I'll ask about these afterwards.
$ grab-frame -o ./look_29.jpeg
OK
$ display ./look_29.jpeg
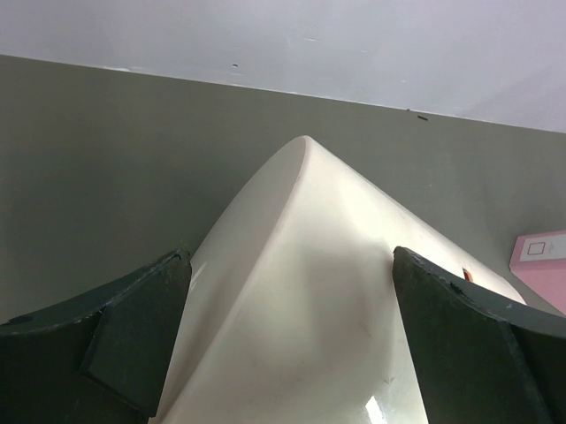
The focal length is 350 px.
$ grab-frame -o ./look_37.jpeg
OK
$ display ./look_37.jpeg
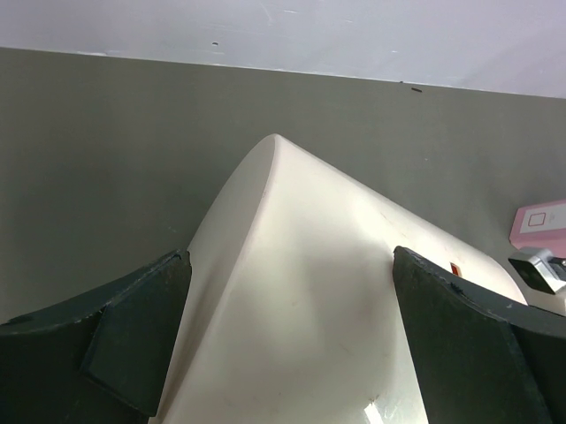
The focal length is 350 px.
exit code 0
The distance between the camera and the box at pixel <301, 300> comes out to 0.123m.
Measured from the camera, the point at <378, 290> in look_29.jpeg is 0.141m away.
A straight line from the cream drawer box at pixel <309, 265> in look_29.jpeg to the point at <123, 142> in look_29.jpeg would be 0.288m long.
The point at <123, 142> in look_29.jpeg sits 0.342m from the camera.
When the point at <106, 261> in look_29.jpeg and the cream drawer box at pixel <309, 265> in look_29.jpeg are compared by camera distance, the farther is the point at <106, 261> in look_29.jpeg.
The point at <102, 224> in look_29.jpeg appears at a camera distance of 0.322m.
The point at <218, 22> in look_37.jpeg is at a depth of 0.333m.
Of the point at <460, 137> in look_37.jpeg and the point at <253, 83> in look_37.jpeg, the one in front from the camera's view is the point at <253, 83> in look_37.jpeg.
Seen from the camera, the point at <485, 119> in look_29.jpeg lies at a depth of 0.609m.
